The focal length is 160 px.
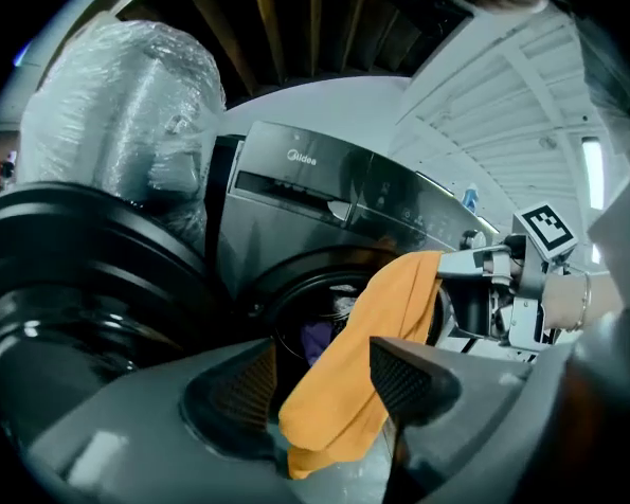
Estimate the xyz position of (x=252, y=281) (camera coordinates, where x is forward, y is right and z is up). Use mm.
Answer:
(253, -104, -48)

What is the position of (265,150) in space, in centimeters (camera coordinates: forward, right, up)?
(21.5, -7.5, 15.3)

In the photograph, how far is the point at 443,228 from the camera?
239 millimetres

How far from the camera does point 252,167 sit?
22.0 centimetres

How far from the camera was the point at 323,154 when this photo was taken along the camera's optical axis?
21.4cm

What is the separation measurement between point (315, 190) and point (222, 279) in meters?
0.211

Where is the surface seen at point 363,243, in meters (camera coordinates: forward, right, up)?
(0.241, 0.076, 0.014)

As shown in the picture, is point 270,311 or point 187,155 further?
point 187,155

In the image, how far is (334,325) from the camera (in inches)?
18.39

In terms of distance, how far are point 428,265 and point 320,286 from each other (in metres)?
0.171

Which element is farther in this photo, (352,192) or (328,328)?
(328,328)

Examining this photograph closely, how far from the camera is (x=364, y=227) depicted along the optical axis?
0.772 feet

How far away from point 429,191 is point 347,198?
0.478ft

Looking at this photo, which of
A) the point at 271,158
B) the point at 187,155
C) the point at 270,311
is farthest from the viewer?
the point at 187,155

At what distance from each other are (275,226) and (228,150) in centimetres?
85.1

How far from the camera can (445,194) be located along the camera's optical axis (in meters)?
0.227

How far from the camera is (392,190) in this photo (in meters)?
0.224

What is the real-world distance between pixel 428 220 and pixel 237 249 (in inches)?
12.62

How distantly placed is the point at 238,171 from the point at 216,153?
2.660 ft

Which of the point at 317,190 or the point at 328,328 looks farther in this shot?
the point at 328,328

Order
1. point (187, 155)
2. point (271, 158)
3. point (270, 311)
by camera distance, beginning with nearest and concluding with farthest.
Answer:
point (271, 158), point (270, 311), point (187, 155)

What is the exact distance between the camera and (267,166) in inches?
8.62

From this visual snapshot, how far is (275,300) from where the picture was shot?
27.1 cm
